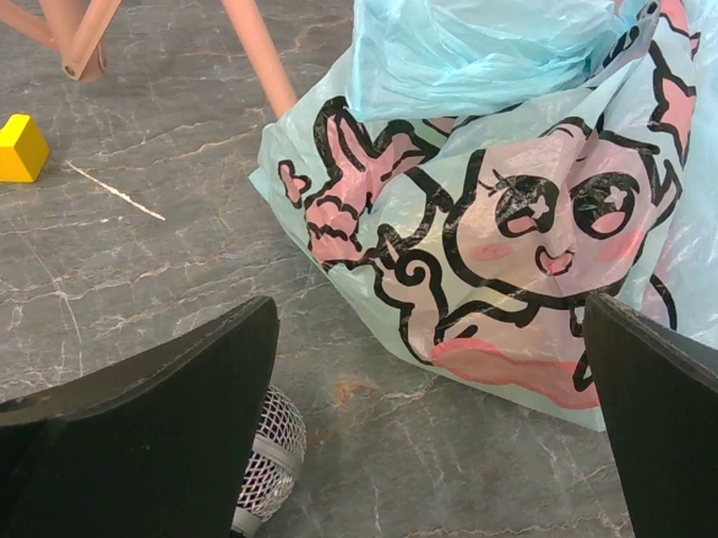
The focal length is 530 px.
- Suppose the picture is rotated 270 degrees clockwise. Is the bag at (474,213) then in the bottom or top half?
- top
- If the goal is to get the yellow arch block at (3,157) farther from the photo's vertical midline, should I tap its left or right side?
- right
